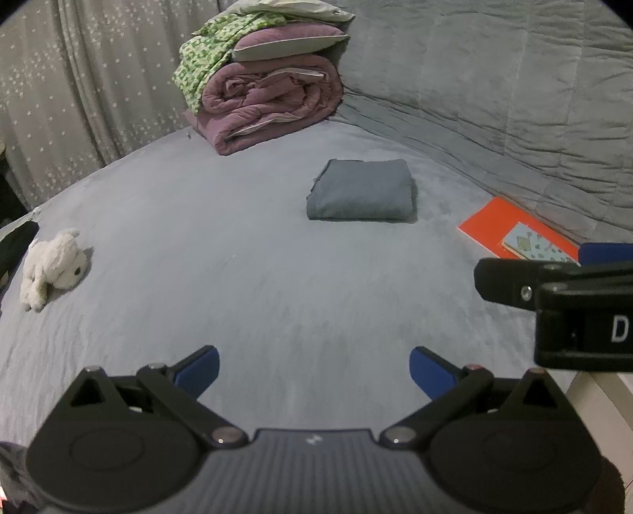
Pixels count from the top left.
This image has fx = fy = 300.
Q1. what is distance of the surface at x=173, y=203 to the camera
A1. 698mm

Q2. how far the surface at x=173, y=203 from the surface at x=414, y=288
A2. 625mm

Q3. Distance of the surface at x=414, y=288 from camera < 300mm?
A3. no

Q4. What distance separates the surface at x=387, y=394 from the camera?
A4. 310mm

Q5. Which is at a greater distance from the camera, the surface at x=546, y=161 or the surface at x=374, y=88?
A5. the surface at x=374, y=88

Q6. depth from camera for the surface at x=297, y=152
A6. 793mm

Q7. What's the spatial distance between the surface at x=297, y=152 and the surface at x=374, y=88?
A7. 338mm

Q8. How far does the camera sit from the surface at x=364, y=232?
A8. 514mm

